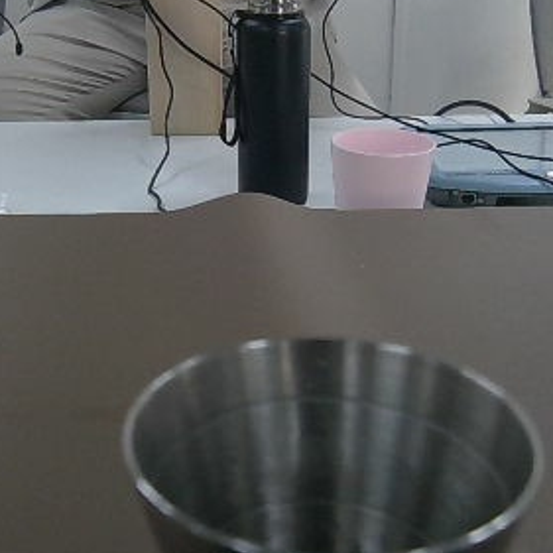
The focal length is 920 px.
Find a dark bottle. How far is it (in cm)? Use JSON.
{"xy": [270, 32], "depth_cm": 84.6}
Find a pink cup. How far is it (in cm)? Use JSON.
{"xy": [380, 162], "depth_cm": 64.0}
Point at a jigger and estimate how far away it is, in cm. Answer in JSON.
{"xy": [337, 487], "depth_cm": 21.7}
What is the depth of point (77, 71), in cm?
143.3
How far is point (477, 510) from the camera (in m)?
0.20
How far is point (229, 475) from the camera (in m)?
0.21
